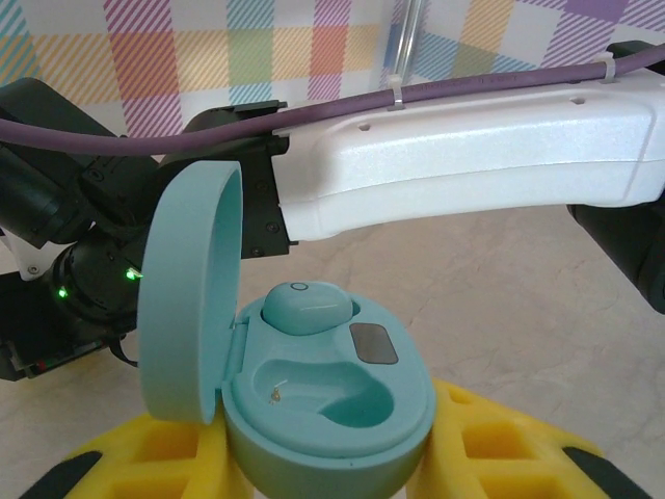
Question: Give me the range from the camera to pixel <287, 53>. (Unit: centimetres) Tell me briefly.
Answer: 72.2 cm or so.

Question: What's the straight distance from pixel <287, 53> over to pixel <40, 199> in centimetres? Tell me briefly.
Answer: Best guess: 62.2 cm.

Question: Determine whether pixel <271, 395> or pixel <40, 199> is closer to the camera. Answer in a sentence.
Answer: Pixel <271, 395> is closest.

